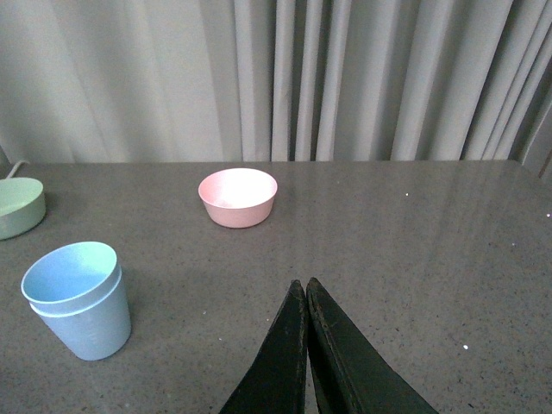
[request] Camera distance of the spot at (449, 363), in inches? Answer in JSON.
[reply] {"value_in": 12.8}
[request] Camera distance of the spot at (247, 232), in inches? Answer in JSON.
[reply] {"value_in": 19.6}
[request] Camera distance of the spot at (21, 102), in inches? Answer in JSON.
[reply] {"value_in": 25.2}
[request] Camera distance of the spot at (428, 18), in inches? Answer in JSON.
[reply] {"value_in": 21.8}
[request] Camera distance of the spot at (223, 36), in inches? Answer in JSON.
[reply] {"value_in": 22.1}
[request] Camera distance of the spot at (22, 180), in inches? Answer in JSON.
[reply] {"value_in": 21.6}
